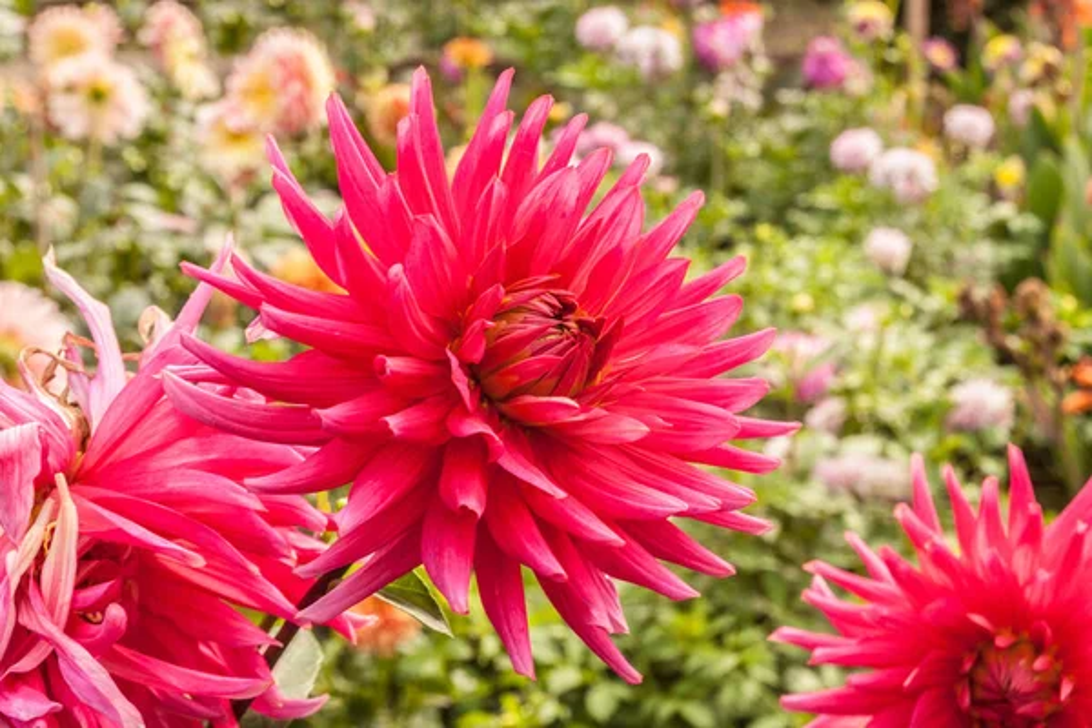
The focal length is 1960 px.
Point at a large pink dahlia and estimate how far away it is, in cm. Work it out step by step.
Pixel: (501, 377)
Edge pixels: (272, 153), (725, 574)
Span in the image = √((725 − 272)² + (574 − 153)²) = 618 px
Real span ≈ 15.3 cm
Depth = focal length × real span / span in the image = 1960 × 15.3 / 618 = 48.5 cm
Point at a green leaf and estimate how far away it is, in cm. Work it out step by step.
Pixel: (417, 601)
Edge pixels: (390, 583), (450, 628)
Span in the image = √((450 − 390)² + (628 − 583)²) = 75 px
Real span ≈ 2.0 cm
Depth = focal length × real span / span in the image = 1960 × 2.0 / 75 = 52.3 cm
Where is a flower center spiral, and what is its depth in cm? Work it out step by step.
Pixel: (541, 348)
Edge pixels: (475, 368), (603, 328)
Span in the image = √((603 − 475)² + (368 − 328)²) = 134 px
Real span ≈ 3.4 cm
Depth = focal length × real span / span in the image = 1960 × 3.4 / 134 = 49.7 cm
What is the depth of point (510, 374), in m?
0.499
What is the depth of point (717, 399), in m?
0.504
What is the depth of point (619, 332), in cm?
49.7
